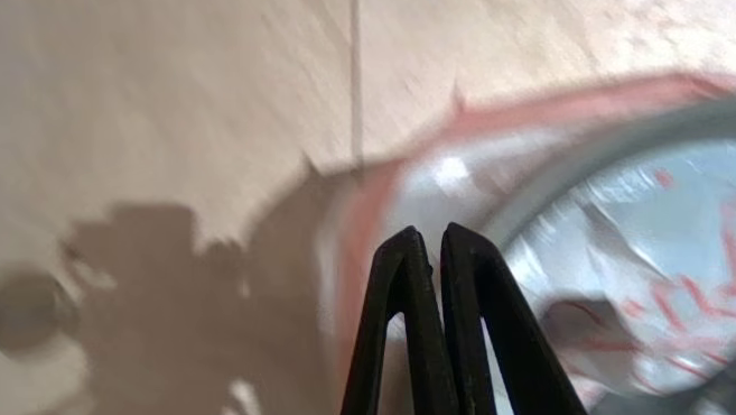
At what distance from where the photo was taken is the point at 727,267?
0.839 ft

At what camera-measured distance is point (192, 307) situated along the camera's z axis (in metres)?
0.486

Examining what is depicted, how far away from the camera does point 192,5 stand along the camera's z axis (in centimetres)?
51.6

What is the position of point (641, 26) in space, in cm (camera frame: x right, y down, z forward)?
(19.4, -12.8, 53.2)

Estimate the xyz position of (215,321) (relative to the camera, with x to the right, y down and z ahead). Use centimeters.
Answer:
(-10.4, 7.7, 48.6)

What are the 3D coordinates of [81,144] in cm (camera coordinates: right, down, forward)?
(-19.3, -4.2, 49.5)

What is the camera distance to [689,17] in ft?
1.758

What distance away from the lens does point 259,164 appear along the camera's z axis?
50.2 cm

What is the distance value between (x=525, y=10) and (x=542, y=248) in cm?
33.2

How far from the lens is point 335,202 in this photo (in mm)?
506

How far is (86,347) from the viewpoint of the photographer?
477 mm

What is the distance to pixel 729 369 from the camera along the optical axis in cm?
25.8

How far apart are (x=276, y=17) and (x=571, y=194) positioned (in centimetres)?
33.9

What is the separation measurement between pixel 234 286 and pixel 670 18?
0.363 metres

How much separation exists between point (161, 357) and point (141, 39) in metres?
0.216

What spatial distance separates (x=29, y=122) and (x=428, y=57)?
0.902 ft

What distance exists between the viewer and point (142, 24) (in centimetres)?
51.1

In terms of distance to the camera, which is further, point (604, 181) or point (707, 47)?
point (707, 47)

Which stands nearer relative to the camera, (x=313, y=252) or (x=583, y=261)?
(x=583, y=261)

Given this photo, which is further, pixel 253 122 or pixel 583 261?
pixel 253 122

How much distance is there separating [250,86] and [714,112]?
0.340 m
